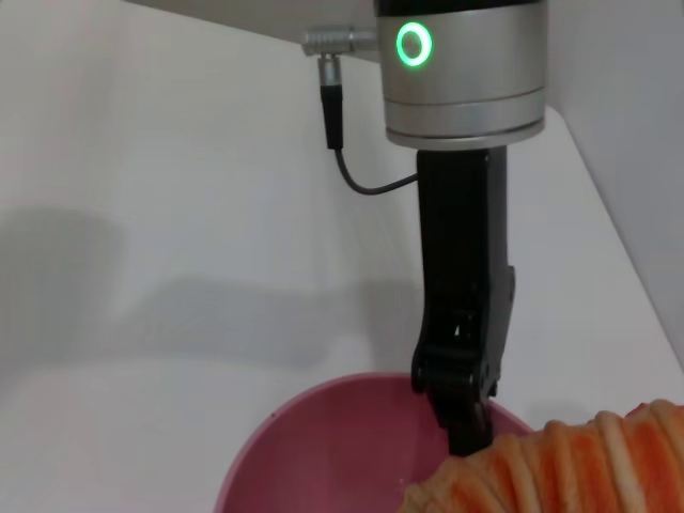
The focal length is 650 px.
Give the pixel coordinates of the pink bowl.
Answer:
[321, 460]

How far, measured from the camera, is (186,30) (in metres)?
0.596

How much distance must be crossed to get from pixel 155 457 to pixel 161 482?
14 millimetres

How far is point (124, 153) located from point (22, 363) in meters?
0.182

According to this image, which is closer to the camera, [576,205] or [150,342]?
[150,342]

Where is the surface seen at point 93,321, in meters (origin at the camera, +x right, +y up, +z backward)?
(-0.150, -0.037, -0.382)

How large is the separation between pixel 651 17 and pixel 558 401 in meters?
0.379

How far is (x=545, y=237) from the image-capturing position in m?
0.583

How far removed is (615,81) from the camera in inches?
25.64

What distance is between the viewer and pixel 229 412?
0.372m

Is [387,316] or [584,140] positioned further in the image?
[584,140]

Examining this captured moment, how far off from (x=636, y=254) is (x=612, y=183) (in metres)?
0.080

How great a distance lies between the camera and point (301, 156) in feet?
1.757

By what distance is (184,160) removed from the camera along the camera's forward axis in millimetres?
490

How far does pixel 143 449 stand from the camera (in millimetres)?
344

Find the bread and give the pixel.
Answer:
[566, 470]

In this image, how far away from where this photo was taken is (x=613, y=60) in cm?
65.2

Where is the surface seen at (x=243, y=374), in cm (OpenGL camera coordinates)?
(-6.4, -7.0, -39.0)
